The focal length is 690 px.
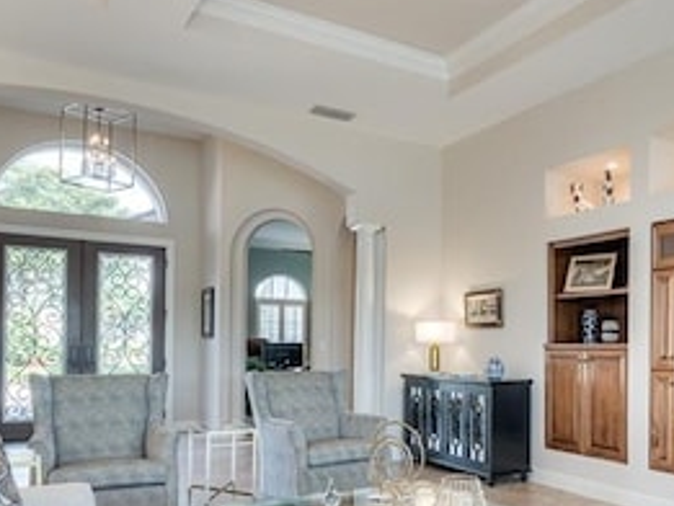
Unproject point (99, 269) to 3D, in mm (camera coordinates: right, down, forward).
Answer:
(-2533, 271, 8897)

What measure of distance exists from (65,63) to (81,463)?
2965 mm

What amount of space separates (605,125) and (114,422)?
153 inches

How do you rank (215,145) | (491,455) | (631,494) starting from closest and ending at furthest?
1. (631,494)
2. (491,455)
3. (215,145)

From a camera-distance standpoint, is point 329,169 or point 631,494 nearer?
point 631,494

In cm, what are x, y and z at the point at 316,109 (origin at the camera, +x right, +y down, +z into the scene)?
(-9, -120, 639)

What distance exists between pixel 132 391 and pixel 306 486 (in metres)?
1.21

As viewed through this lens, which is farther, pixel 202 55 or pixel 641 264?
pixel 202 55

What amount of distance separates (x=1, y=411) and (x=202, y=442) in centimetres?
211

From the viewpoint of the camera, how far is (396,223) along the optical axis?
6.82 metres

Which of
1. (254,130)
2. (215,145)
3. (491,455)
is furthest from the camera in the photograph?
(215,145)

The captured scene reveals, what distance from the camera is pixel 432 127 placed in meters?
6.55

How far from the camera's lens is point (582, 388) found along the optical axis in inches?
197

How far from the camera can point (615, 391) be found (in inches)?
184

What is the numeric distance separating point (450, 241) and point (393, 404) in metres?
1.69

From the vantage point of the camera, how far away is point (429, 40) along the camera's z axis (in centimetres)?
534

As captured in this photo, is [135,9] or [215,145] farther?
[215,145]

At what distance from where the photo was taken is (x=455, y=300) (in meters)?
6.69

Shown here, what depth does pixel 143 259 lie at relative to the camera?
906cm

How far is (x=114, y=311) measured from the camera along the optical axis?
891 cm

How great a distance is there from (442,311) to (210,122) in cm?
264

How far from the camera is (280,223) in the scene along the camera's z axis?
9264 millimetres

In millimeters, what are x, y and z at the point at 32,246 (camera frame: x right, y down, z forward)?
(-3110, 20, 8695)
